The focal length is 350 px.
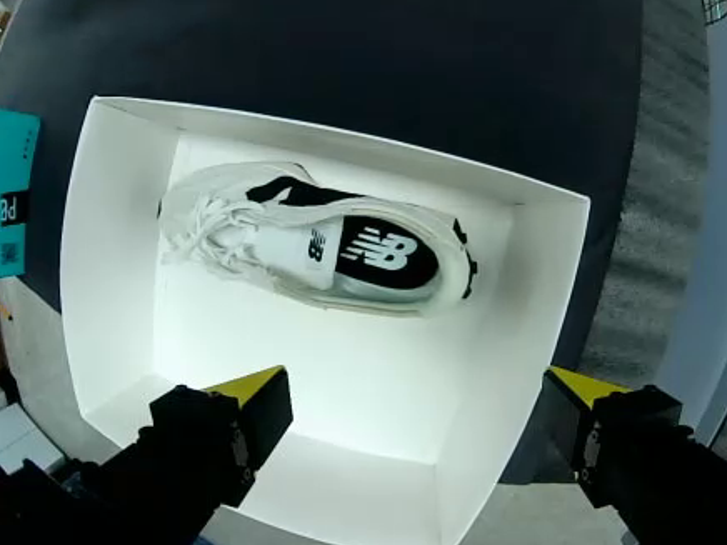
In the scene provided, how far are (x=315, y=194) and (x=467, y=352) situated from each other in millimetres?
204

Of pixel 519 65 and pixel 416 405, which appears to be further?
pixel 416 405

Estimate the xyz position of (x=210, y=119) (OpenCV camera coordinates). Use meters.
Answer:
(-0.115, -0.106, 0.222)

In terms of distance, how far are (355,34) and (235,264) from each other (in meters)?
0.248

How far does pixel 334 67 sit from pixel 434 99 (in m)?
0.105

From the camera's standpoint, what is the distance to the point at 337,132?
17.8 centimetres

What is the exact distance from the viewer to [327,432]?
1.190ft

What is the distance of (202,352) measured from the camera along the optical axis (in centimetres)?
37.2

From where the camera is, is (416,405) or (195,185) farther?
(416,405)

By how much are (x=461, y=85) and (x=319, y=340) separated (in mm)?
283

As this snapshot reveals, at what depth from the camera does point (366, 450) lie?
0.360 metres

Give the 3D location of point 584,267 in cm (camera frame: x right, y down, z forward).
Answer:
(21.5, -0.1, 29.8)

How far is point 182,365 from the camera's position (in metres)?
0.381

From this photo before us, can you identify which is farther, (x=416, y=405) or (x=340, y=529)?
(x=416, y=405)

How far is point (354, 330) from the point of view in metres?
0.339

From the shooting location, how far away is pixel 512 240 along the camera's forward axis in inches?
11.49

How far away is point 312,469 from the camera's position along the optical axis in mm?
322

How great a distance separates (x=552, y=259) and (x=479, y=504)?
183mm

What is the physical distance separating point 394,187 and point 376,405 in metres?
0.219

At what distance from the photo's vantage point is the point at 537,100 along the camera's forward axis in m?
0.279

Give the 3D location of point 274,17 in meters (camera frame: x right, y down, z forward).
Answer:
(-0.110, -0.272, 0.304)
